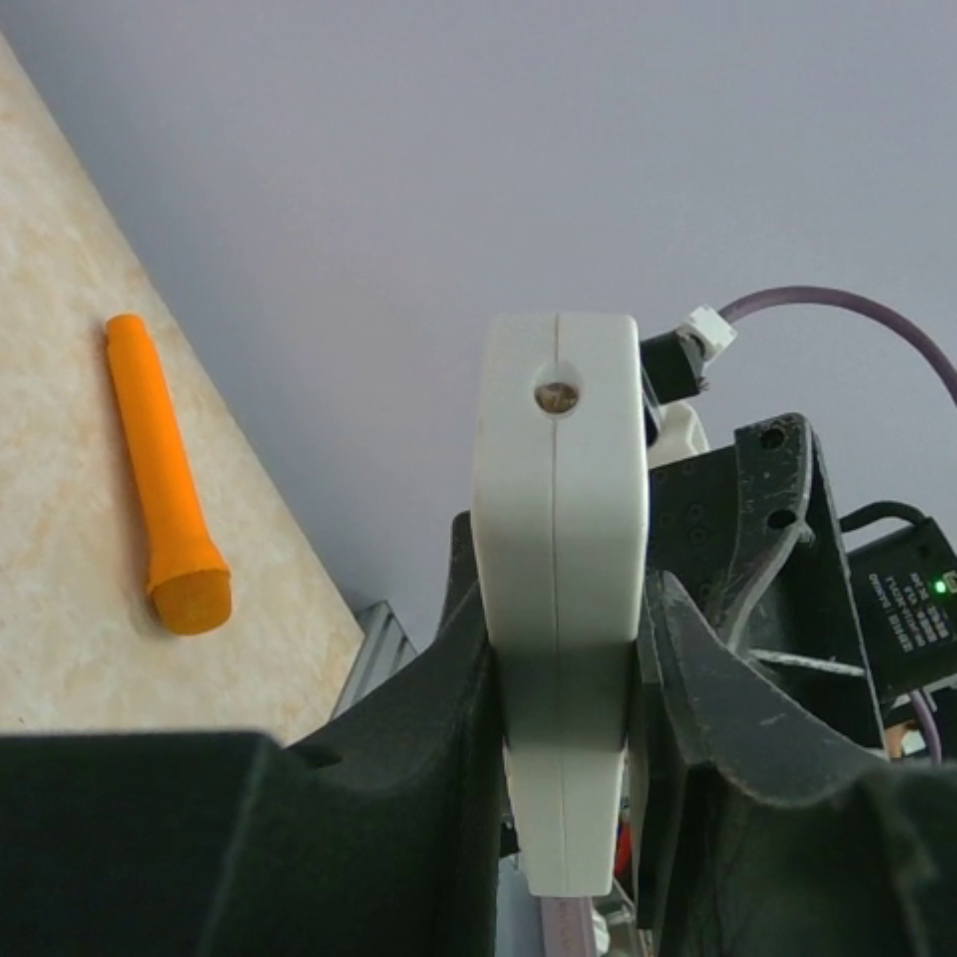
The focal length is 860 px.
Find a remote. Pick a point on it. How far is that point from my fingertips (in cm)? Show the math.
Where the fingertips would meet: at (580, 590), depth ≈ 14.9 cm
Remote: at (559, 501), depth ≈ 9.4 cm
Forward = object depth - fingertip depth = 9.4 - 14.9 = -5.5 cm
Right of the fingertips ≈ -0.2 cm
Down from the fingertips ≈ -1.7 cm
Total distance = √(forward² + right² + down²) = √((-5.5)² + (-0.2)² + (-1.7)²) = 5.8 cm
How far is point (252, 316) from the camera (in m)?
0.762
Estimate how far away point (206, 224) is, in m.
0.735
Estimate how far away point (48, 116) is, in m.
0.652
